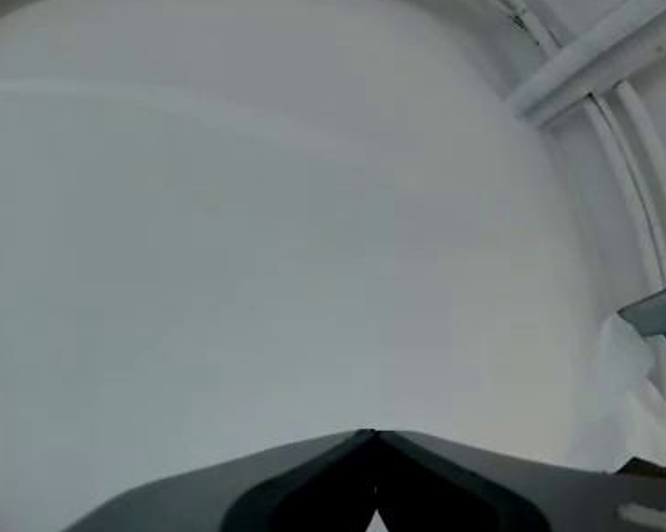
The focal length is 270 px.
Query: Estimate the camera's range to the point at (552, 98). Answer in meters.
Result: 1.005 meters.
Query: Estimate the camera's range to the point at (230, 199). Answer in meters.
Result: 0.599 meters.
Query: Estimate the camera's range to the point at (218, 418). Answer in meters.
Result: 0.466 meters.
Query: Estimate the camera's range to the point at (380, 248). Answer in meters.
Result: 0.673 meters.
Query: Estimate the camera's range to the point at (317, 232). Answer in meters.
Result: 0.636 meters.
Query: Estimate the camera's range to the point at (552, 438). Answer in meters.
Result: 0.674 meters.
